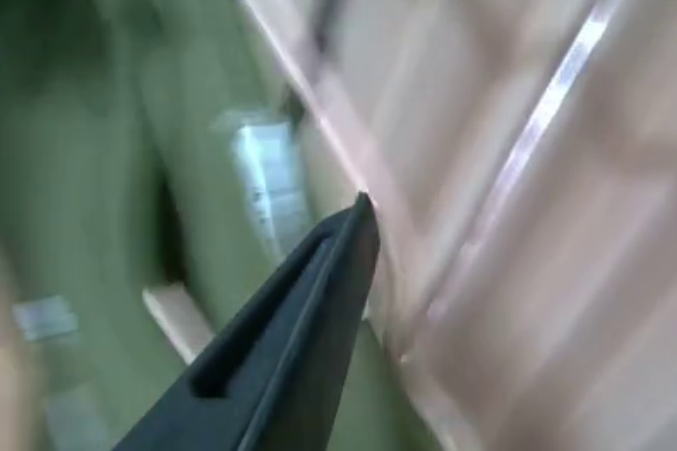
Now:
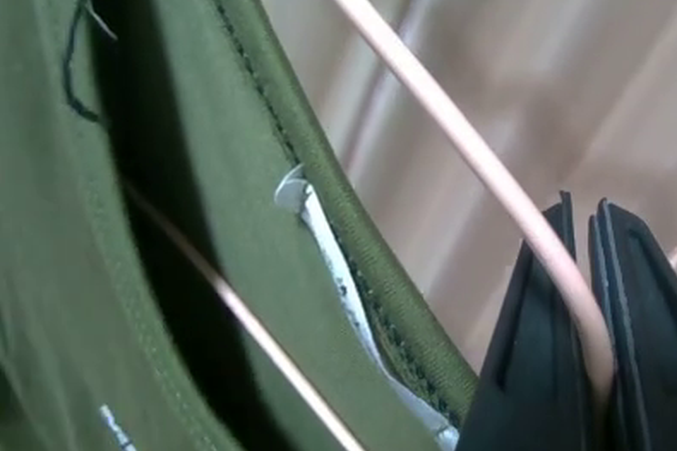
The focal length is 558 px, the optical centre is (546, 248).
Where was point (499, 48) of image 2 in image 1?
[654, 109]
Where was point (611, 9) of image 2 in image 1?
out of view
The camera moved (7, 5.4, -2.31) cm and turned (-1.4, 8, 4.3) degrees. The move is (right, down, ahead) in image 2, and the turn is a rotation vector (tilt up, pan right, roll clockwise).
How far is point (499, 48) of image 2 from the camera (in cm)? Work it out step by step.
In image 1: (654, 109)
Lens distortion: small
With the camera's turn undone = (654, 109) rotated by (1.4, -8, -4.3) degrees = (564, 92)
Parallax in x = 564 − 499 = 65 px
Pixels from centre = 564 − 546 = 18 px
Depth = (focal length × move right − pixels from centre × move ahead) / parallax = (558 × 7 − 18 × (-2.31)) / 65 = (3906 − (-41.58)) / 65 = 3947.58 / 65 = 60.7 cm
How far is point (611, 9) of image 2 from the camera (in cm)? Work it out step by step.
In image 1: out of view, so can't triangulate
Depth ≈ 54.3 cm
